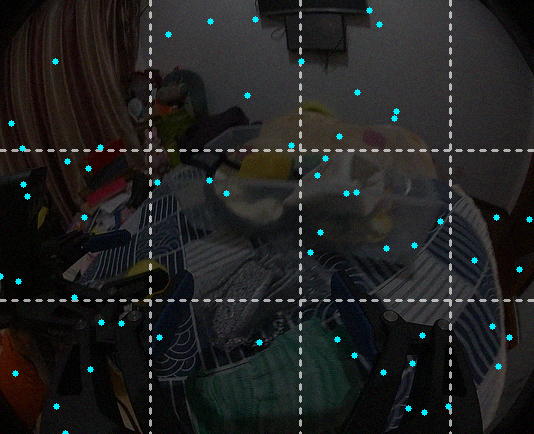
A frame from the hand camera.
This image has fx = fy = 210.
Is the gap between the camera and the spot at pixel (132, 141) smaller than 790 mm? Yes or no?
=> No
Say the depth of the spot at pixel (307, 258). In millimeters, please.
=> 176 mm
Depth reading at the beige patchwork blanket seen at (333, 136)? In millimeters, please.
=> 253 mm
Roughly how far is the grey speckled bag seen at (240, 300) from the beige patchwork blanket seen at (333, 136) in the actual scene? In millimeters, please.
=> 238 mm
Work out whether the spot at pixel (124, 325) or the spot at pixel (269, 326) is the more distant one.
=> The spot at pixel (269, 326)
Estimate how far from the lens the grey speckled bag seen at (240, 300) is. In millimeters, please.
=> 129 mm
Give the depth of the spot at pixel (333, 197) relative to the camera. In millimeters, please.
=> 137 mm
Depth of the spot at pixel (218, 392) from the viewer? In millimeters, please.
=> 79 mm
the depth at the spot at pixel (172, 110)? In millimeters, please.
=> 1365 mm
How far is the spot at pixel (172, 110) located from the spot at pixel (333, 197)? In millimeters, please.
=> 1683 mm
